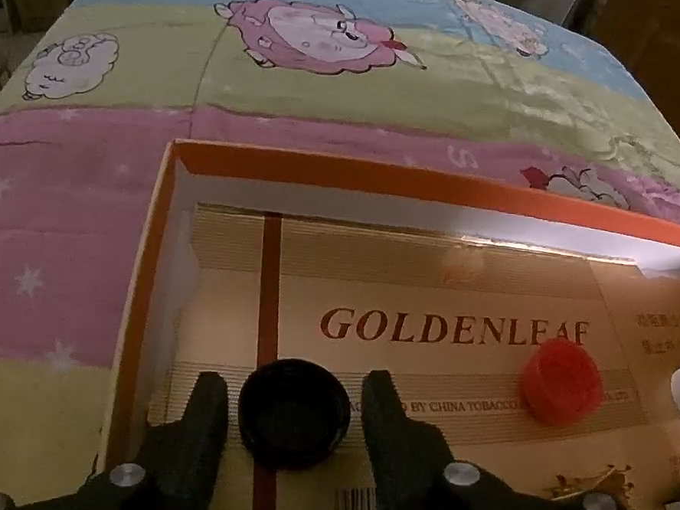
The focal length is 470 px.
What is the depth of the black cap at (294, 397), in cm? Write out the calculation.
True size ≈ 3.0 cm
Endpoints: (294, 358), (294, 469)
Size in the image = 469 − 358 = 111 px
Depth = focal length × true size / size in the image = 470 × 3.0 / 111 = 12.7 cm
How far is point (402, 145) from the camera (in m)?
0.22
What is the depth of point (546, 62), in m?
0.33
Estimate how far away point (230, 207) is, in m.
0.17
